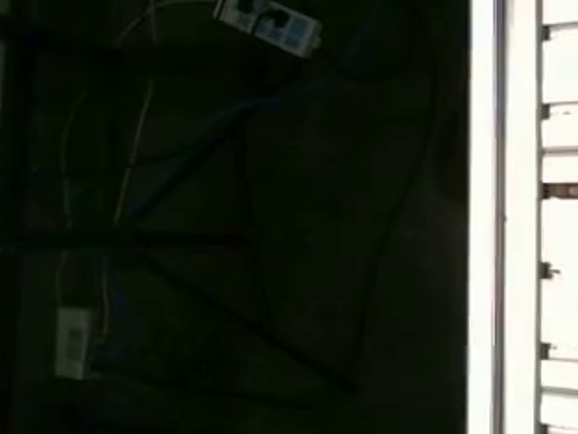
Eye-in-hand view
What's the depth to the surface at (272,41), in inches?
About 50.5 inches from the camera.
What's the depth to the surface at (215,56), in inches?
About 52.2 inches from the camera.
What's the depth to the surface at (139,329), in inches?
About 53.8 inches from the camera.
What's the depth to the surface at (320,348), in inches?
About 48.0 inches from the camera.
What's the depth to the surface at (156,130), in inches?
About 53.8 inches from the camera.
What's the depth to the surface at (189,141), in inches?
About 52.8 inches from the camera.
